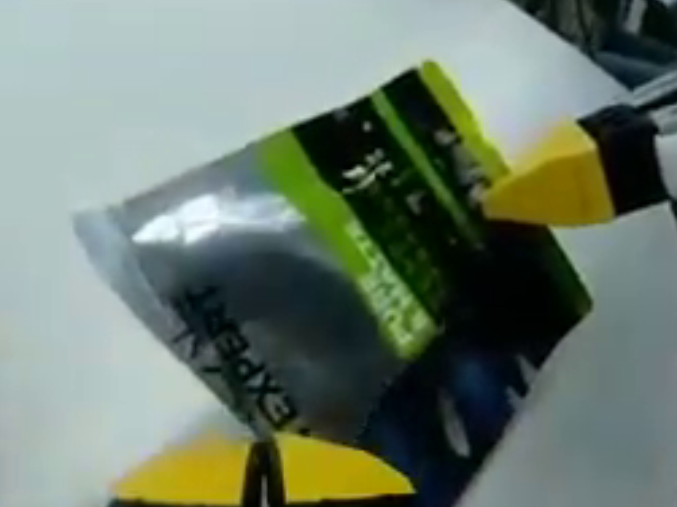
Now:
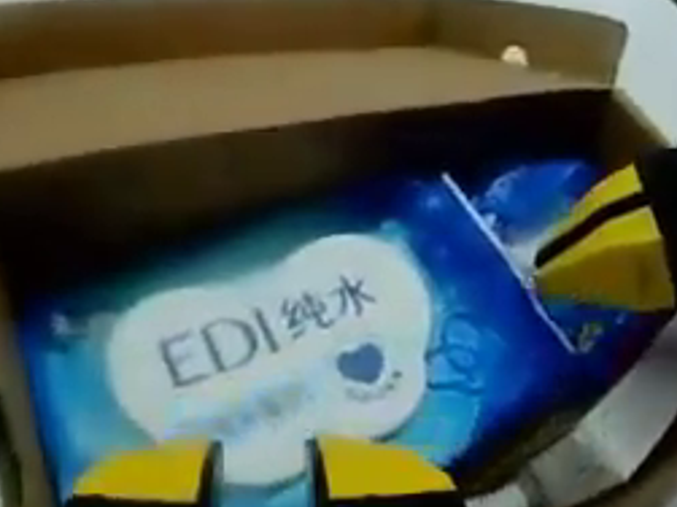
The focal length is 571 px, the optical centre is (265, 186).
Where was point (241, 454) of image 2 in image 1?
out of view
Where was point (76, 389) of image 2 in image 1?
out of view
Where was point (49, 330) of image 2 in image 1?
out of view
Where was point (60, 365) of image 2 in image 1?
out of view
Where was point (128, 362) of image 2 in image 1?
out of view
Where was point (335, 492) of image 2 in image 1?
on the gripper
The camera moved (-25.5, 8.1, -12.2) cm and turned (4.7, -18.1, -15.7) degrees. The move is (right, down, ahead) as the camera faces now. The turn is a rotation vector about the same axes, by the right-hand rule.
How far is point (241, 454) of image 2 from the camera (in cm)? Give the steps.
In image 1: out of view, so can't triangulate
Depth ≈ 15.4 cm
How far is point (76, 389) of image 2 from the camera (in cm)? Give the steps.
In image 1: out of view, so can't triangulate
Depth ≈ 16.1 cm
